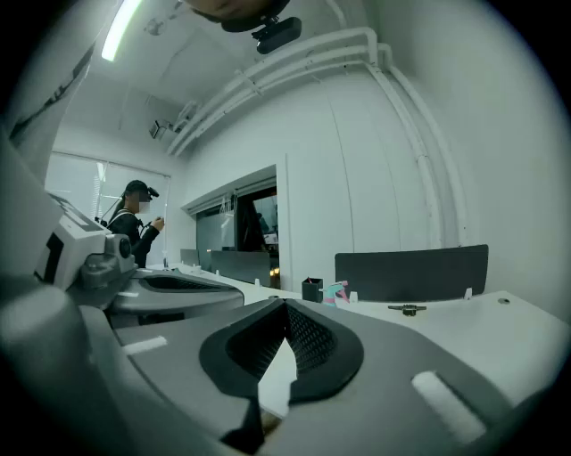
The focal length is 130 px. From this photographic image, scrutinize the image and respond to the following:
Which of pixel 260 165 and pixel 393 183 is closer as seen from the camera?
pixel 393 183

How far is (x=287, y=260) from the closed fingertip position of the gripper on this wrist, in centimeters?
90.4

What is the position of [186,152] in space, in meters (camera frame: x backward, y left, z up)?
(-1.968, 1.872, 1.427)

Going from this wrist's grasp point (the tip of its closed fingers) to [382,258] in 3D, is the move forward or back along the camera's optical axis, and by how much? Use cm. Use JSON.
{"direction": "forward", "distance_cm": 41.0}

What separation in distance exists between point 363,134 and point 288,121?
75.0 centimetres

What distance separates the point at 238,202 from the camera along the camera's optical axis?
1.567 metres

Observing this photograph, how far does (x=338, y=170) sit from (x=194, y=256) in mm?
1719

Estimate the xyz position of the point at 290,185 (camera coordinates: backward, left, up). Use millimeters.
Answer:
(-1058, -32, 351)

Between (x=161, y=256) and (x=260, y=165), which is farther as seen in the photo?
(x=161, y=256)

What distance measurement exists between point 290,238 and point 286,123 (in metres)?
1.149

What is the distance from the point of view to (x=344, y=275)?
595 mm

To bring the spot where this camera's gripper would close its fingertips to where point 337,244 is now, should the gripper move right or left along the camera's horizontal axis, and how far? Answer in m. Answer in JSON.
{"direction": "right", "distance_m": 0.347}

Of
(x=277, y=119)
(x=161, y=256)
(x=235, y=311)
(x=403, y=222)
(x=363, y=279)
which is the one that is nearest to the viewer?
(x=235, y=311)

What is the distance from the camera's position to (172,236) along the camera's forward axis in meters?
1.793

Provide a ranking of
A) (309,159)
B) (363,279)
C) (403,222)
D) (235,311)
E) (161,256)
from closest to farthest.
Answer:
(235,311) < (363,279) < (403,222) < (309,159) < (161,256)

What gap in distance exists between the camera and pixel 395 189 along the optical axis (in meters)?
0.708

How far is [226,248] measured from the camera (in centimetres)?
169.8

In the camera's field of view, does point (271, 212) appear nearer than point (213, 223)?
Yes

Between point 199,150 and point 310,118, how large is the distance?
2067 millimetres

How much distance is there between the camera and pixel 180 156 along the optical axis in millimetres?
1887

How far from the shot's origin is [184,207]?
1.967 metres

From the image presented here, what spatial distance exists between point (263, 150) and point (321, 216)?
0.906 meters

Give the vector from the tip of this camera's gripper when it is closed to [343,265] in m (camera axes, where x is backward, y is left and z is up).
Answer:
(-0.497, -0.278, -0.124)

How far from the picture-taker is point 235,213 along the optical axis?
1.547 metres

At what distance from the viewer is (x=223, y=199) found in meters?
1.627

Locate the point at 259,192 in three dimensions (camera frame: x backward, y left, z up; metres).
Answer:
(-1.528, 0.319, 0.424)

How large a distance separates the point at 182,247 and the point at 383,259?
8.501 ft
